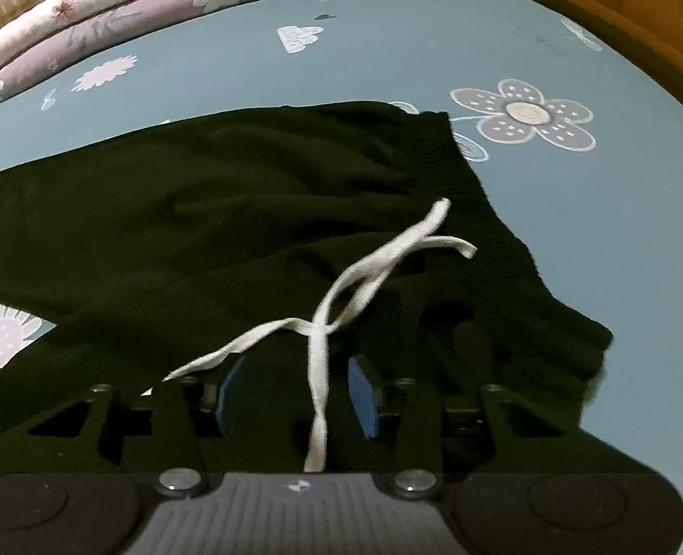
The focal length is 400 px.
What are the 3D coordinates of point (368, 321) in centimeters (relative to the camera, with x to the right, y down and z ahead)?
(1.5, 2.4, 22.1)

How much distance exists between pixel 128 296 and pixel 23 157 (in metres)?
0.436

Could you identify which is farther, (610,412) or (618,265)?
(618,265)

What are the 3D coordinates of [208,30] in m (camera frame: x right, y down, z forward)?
(-0.248, -0.484, 0.636)

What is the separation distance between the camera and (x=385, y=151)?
30.5 centimetres

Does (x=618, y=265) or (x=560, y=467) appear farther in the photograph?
(x=618, y=265)

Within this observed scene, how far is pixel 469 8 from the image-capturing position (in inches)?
22.97

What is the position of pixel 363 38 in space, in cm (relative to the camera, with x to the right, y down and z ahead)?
(3.9, -34.4, 50.2)

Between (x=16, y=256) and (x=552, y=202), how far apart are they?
0.504 m

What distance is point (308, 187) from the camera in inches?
11.70

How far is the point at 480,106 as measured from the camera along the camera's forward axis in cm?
37.6

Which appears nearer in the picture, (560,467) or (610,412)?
(560,467)

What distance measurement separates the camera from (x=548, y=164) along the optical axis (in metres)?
0.314

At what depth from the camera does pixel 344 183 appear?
0.280 metres

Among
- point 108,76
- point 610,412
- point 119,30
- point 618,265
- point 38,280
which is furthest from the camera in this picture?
point 119,30

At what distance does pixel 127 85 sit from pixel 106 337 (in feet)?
1.604

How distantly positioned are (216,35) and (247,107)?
34.2 centimetres

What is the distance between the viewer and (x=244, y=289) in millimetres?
244

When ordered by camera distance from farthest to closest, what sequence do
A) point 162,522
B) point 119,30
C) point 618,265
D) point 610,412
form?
point 119,30, point 618,265, point 610,412, point 162,522

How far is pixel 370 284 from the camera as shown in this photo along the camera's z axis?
0.221m

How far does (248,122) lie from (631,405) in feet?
1.295

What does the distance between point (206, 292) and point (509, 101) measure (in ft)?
1.198

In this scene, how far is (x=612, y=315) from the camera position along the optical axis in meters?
0.223
